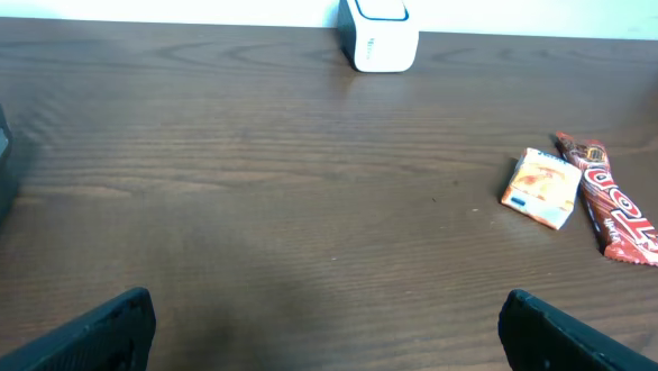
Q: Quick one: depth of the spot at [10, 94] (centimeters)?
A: Its depth is about 35.7cm.
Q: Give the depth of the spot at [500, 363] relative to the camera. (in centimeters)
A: Its depth is about 23.4cm.
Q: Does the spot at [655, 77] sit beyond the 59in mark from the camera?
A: No
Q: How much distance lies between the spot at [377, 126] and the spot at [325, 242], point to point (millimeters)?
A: ~175mm
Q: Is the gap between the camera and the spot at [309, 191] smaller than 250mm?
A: No
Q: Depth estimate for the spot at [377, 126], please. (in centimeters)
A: The camera is 40.8cm from the spot at [377, 126].
